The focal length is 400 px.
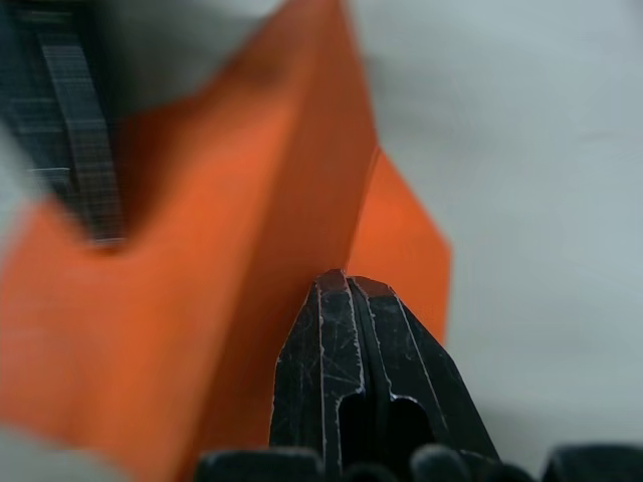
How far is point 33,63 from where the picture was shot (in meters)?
0.084

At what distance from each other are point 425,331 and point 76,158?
0.269ft

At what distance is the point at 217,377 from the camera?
0.074 meters

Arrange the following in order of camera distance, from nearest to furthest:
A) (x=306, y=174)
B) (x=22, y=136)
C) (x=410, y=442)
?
(x=410, y=442) → (x=22, y=136) → (x=306, y=174)

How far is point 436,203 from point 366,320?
71 millimetres

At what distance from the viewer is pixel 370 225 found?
0.112 metres

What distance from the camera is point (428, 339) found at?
69mm

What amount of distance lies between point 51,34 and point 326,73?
2.58 inches

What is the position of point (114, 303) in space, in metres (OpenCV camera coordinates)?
(-0.044, 0.014, 0.084)

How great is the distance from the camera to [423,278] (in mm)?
113

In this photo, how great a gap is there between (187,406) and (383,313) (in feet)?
0.130

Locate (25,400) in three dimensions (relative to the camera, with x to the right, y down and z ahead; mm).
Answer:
(-57, 31, 74)

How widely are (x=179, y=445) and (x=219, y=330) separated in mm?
21

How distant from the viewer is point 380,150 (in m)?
0.129

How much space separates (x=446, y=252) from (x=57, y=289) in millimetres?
104

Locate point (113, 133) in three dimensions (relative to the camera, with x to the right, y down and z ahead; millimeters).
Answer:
(-48, -25, 91)

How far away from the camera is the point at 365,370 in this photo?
63 mm

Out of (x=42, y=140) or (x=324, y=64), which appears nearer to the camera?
(x=42, y=140)

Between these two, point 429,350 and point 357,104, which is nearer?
point 429,350

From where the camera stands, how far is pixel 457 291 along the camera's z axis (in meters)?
0.119

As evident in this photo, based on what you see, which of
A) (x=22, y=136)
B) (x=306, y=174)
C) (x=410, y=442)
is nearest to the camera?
(x=410, y=442)

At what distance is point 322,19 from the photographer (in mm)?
114

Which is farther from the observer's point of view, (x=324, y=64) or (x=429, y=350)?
(x=324, y=64)
